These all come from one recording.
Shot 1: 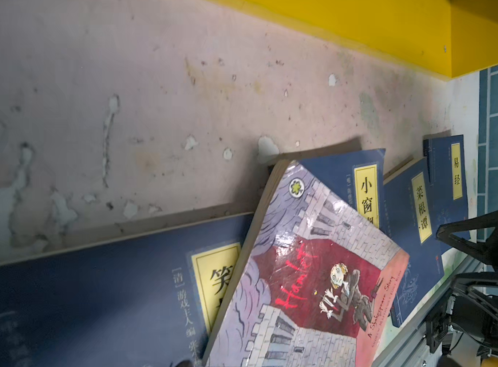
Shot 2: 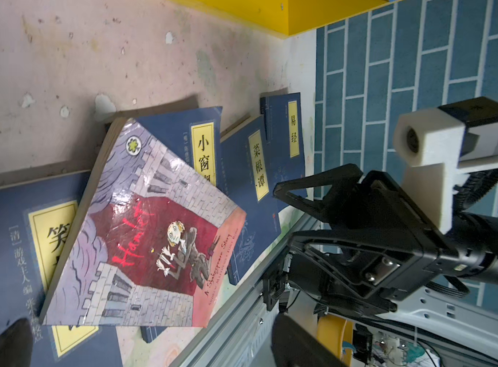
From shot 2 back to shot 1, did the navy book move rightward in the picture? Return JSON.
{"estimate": "yes"}
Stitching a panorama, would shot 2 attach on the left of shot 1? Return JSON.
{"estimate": "no"}
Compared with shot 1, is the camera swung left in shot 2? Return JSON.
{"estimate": "no"}
